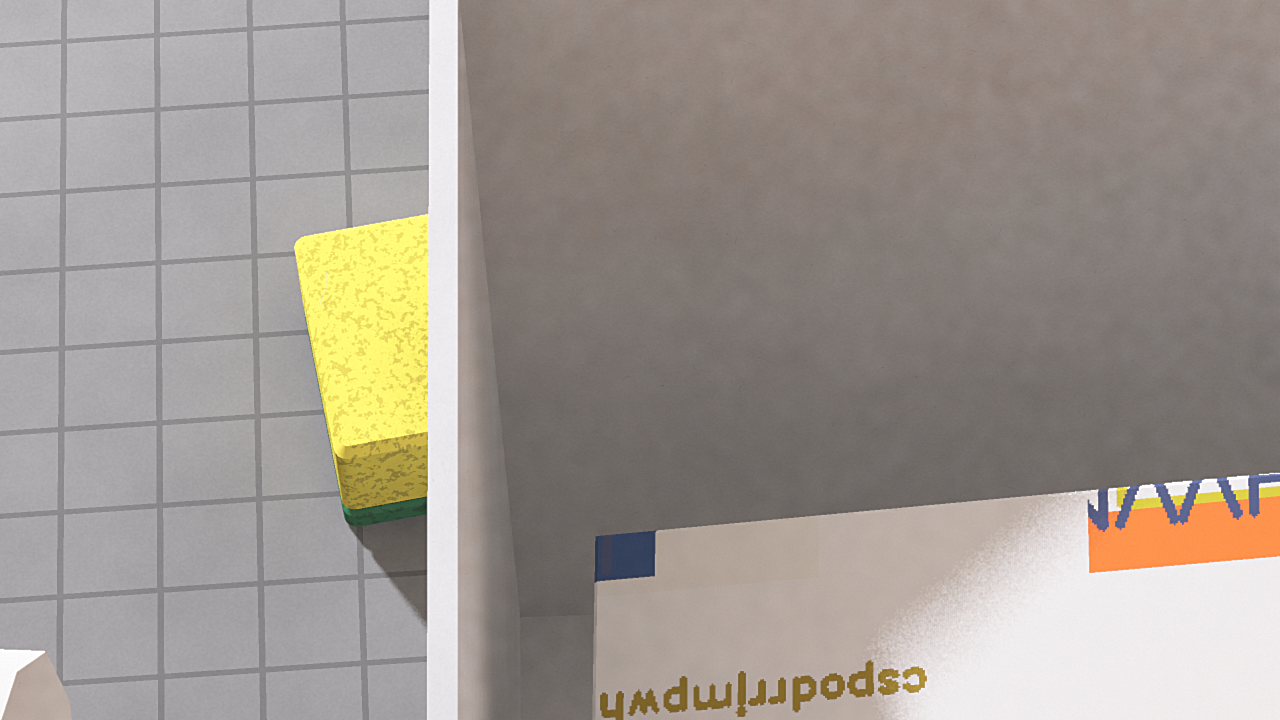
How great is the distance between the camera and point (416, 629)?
41.76 inches

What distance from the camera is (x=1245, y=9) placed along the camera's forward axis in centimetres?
89.1

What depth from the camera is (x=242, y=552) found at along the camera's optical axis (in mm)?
1073

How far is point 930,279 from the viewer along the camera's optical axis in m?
0.958

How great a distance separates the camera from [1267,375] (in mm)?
988

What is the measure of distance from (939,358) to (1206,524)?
126mm

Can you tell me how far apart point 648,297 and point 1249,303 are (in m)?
0.116

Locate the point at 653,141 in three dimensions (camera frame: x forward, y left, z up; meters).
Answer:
(0.920, -0.002, 0.040)

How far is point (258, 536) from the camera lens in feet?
3.527

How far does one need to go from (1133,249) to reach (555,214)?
0.111 metres

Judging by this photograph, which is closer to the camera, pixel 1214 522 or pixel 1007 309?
pixel 1214 522

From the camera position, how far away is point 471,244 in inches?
35.32

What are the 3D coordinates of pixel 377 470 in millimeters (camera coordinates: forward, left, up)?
(1058, 56, -23)

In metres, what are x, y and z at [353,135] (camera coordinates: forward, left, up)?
(1.135, 0.065, 0.051)

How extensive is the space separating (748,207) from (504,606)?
101mm

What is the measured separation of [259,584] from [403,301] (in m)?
0.068

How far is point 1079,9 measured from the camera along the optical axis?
0.890 m

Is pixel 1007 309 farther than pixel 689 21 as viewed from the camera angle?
Yes

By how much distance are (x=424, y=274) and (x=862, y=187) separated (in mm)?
168

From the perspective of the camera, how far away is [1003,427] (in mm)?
1001

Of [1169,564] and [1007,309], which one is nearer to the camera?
[1169,564]
